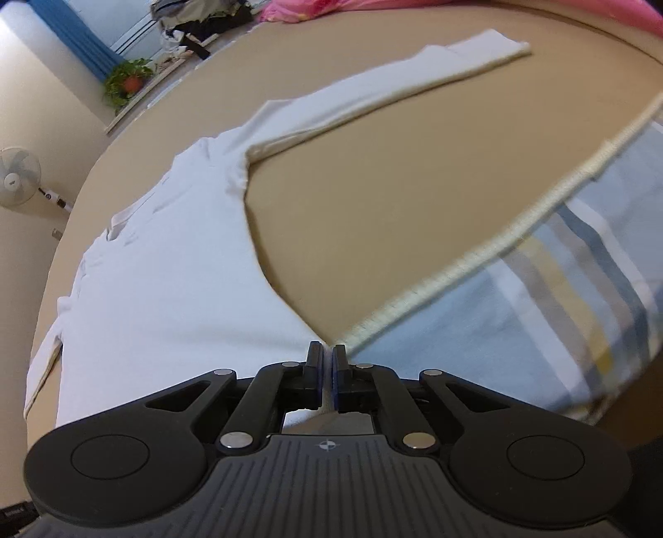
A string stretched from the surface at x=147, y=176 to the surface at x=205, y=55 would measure 151 cm.
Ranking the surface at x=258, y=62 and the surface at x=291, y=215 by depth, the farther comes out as the surface at x=258, y=62.
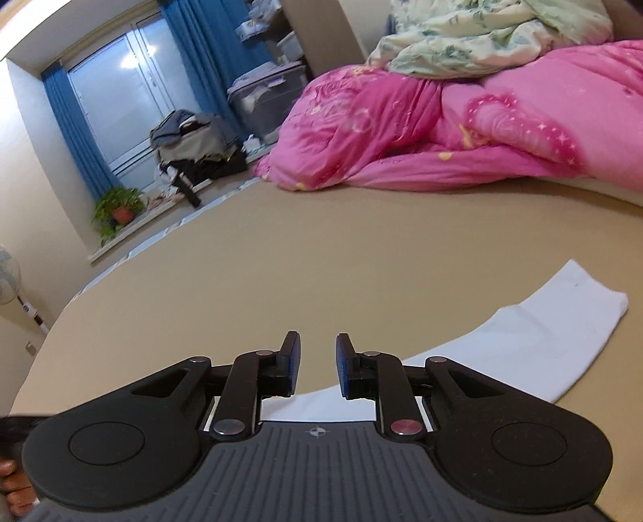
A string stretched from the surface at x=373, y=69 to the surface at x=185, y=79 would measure 206 cm.
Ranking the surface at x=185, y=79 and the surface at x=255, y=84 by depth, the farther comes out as the surface at x=185, y=79.
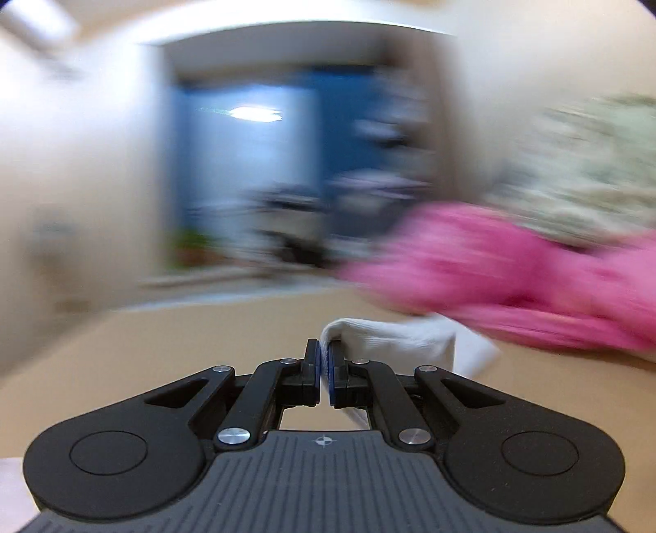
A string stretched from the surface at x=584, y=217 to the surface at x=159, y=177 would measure 246 cm.
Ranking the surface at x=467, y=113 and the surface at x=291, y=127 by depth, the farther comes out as the surface at x=291, y=127.
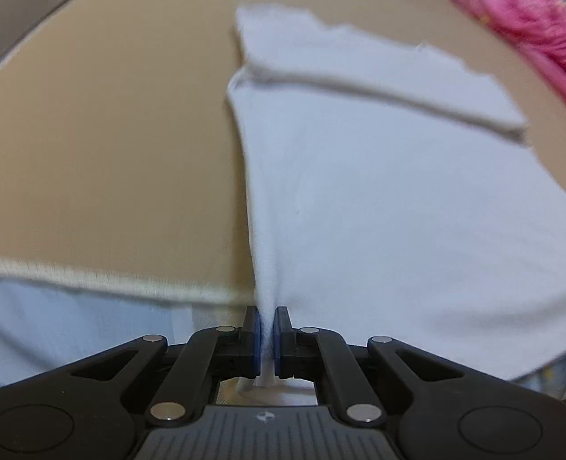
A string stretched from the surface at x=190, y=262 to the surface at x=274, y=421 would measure 19 cm.
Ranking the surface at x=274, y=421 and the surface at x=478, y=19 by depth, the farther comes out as the surface at x=478, y=19.
